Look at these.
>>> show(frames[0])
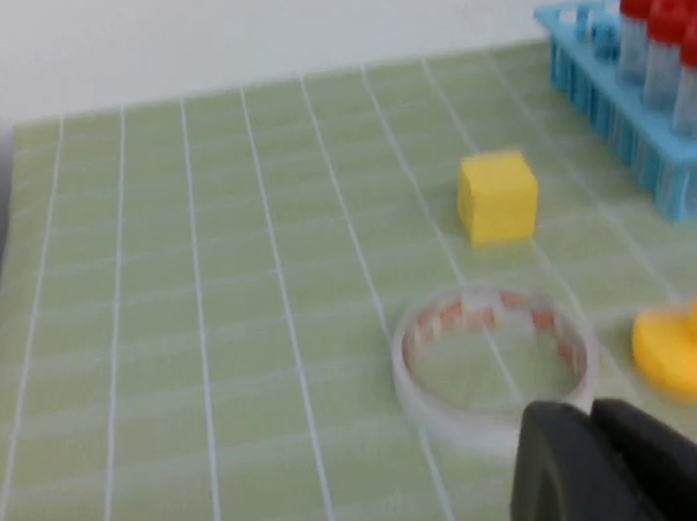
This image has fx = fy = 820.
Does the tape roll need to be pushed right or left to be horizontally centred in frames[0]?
left
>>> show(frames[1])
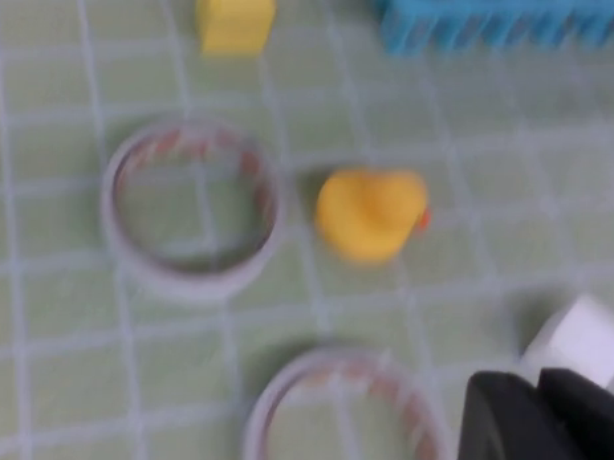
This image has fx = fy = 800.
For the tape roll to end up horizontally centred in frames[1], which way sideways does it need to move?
right
